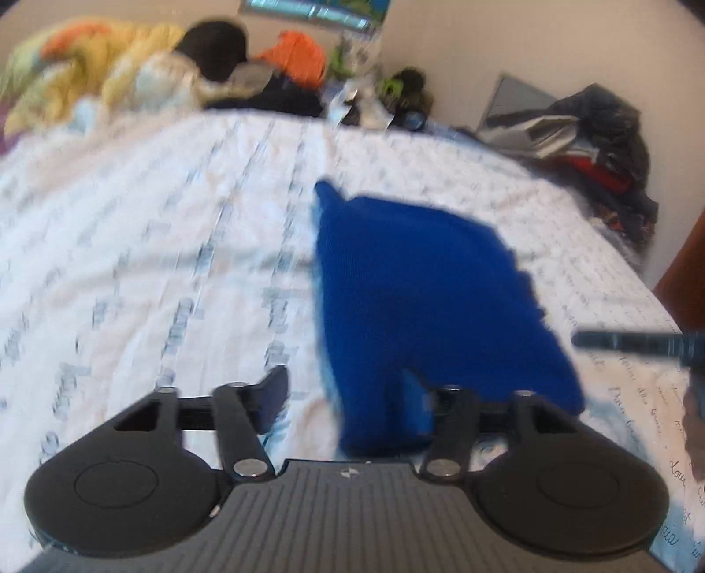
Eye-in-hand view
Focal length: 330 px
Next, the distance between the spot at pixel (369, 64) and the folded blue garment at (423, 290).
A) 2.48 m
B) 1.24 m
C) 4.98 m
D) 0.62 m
A
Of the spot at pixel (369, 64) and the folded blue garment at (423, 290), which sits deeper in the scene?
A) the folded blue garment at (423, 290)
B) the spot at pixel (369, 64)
B
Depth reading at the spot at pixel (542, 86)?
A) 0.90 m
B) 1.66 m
B
